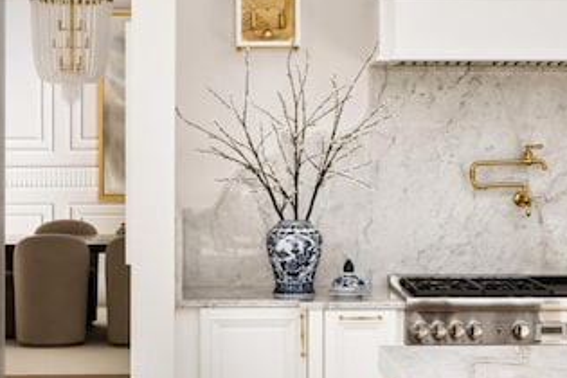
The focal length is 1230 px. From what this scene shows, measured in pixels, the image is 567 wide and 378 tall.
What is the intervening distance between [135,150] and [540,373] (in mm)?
2135

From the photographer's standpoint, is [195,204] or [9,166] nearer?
[195,204]

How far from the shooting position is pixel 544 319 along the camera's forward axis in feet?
15.2

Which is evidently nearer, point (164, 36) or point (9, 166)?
point (164, 36)

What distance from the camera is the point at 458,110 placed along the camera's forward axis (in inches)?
207

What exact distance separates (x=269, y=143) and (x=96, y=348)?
3647 millimetres

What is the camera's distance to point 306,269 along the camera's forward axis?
482 centimetres

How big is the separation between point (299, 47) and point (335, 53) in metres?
0.16

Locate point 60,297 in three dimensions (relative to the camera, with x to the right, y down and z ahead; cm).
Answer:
(-154, 75, 847)

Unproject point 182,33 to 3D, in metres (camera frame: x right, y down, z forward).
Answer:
(-0.43, -0.67, 5.21)

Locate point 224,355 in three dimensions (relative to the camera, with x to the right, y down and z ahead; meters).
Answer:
(-0.23, 0.64, 4.71)

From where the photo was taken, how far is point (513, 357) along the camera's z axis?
3.00 m

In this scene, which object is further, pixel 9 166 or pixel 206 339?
pixel 9 166

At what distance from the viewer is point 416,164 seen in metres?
5.26

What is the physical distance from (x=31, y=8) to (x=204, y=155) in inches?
231

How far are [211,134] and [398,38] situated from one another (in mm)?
962

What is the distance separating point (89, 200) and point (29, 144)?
726 millimetres

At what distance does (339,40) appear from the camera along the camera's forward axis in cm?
525

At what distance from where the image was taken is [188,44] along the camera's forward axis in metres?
5.22

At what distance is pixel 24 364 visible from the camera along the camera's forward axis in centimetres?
781

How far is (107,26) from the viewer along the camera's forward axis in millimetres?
10651
